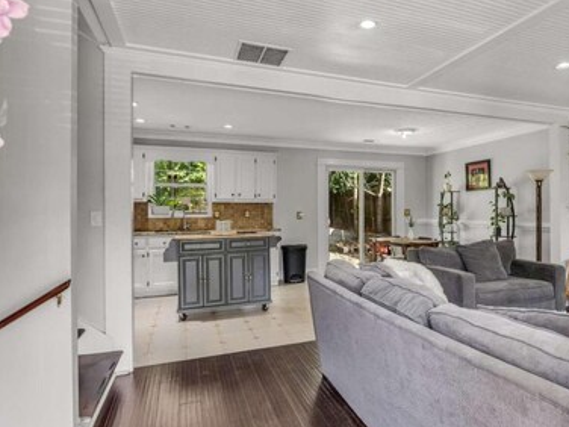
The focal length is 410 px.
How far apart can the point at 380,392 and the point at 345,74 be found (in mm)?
2884

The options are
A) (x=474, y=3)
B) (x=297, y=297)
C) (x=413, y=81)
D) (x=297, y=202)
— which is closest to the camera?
(x=474, y=3)

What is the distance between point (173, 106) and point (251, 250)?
1965 millimetres

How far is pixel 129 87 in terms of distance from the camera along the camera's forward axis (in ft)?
11.6

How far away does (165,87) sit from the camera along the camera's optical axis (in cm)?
449

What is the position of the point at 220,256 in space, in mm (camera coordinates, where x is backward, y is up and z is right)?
(-5154, -511, -714)

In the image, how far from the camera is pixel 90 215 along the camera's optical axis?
11.5ft

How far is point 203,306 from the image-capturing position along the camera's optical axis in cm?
509

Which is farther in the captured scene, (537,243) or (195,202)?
(195,202)

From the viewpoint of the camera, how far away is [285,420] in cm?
258

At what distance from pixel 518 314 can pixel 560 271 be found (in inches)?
121

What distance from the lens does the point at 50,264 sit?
2373 millimetres

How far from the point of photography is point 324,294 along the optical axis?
2.73 meters

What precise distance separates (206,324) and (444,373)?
3.91 m

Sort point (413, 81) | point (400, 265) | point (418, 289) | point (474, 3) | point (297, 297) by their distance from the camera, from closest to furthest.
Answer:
point (418, 289)
point (474, 3)
point (400, 265)
point (413, 81)
point (297, 297)

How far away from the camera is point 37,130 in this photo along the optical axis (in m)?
2.30

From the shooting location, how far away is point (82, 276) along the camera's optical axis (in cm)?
354

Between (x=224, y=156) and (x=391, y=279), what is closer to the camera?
(x=391, y=279)

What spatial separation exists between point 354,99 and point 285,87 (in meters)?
0.72

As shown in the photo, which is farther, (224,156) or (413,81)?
(224,156)

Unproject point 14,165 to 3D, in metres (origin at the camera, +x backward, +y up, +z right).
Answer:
(-2.18, 0.23, -1.22)

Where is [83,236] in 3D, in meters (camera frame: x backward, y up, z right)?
(-3.47, -0.17, -1.47)

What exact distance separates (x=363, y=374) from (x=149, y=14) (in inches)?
104
